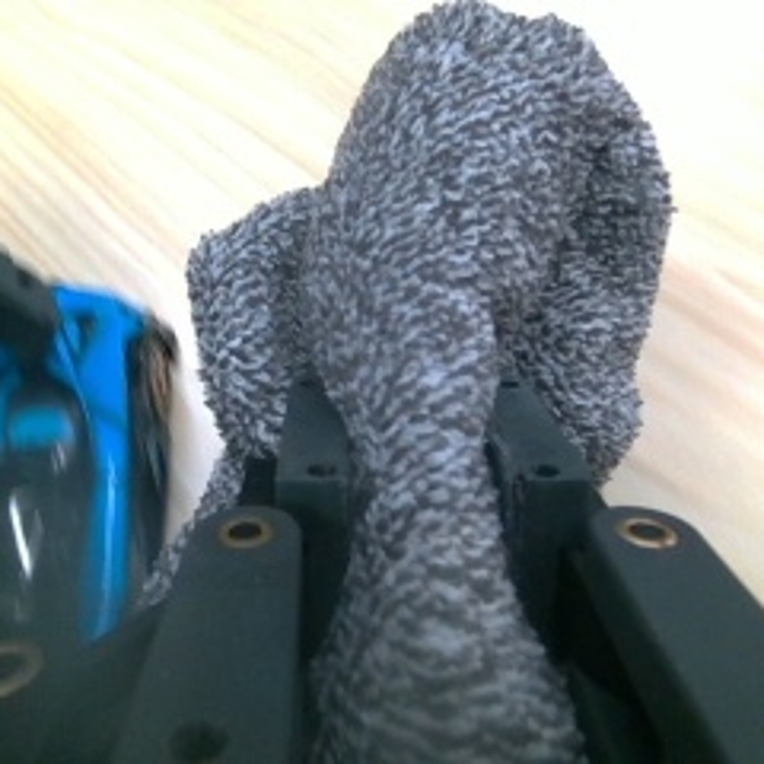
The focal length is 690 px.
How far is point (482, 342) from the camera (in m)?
0.074
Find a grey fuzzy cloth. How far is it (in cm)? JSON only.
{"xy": [466, 288], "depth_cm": 7.6}
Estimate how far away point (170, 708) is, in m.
0.048
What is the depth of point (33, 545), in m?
0.128
